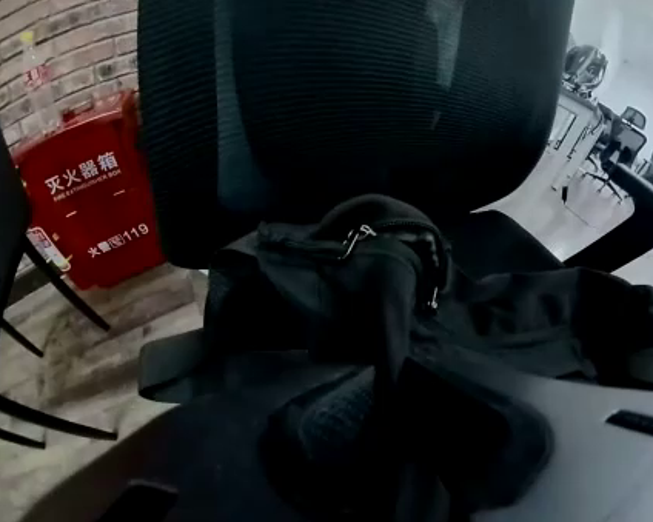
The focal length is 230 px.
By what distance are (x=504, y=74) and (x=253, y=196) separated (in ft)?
0.92

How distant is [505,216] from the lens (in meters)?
0.32

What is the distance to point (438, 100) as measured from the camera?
0.17 metres

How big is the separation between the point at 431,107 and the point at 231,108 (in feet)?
0.55

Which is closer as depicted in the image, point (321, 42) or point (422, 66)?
point (321, 42)

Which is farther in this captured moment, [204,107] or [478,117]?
[478,117]

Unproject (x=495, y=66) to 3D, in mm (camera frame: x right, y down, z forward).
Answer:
(153, -192, 140)

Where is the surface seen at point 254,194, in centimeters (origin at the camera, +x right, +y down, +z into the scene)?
(-6.6, -5.8, 20.8)

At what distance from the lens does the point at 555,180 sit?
128.6cm

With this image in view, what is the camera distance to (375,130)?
0.18 metres

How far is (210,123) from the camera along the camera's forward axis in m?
0.15

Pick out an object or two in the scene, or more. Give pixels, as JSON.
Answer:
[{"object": "red cabinet", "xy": [91, 193]}]

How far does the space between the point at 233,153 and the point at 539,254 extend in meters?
0.41

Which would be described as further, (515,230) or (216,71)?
(515,230)

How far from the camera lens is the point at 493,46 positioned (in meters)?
0.13

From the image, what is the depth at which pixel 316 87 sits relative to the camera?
0.14 metres

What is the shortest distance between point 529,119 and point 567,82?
50.48 inches

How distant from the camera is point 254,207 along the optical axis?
21.8cm
